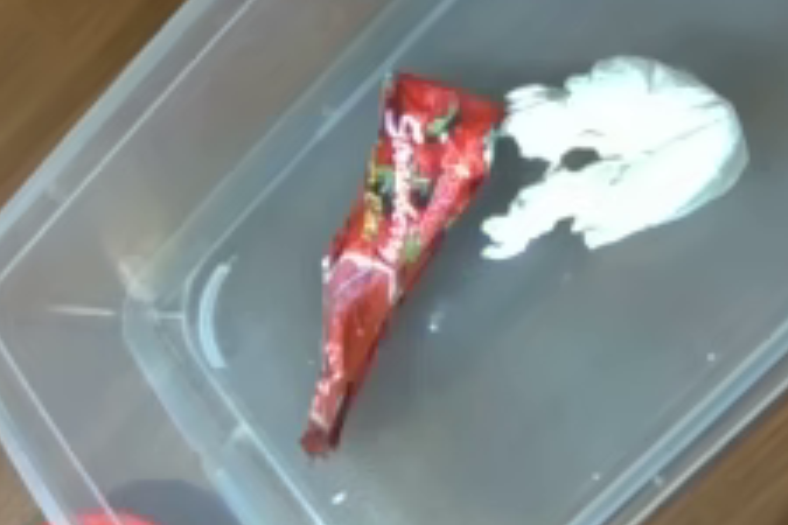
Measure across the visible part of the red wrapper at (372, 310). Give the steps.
True size ~ 13.1 cm
Opposite edges: (323, 454), (449, 90)
Apparent size = sqrt((449 - 323)**2 + (454 - 90)**2) = 385 px
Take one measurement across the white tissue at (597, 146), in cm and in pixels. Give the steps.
True size ~ 5.3 cm
Opposite edges: (574, 78), (629, 237)
Apparent size = sqrt((629 - 574)**2 + (237 - 78)**2) = 168 px
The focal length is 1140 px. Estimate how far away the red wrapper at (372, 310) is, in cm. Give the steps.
Distance from the camera = focal length * true size / apparent size = 1140 * 13.1 / 385 = 38.8 cm
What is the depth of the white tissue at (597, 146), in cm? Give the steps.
Distance from the camera = focal length * true size / apparent size = 1140 * 5.3 / 168 = 36.0 cm
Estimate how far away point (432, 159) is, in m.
0.386
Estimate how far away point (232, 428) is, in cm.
41.7
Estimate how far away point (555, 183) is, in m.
0.375
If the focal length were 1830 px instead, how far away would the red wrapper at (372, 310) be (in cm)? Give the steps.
Distance from the camera = focal length * true size / apparent size = 1830 * 13.1 / 385 = 62.3 cm
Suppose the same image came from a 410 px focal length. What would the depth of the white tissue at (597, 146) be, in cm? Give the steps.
Distance from the camera = focal length * true size / apparent size = 410 * 5.3 / 168 = 12.9 cm
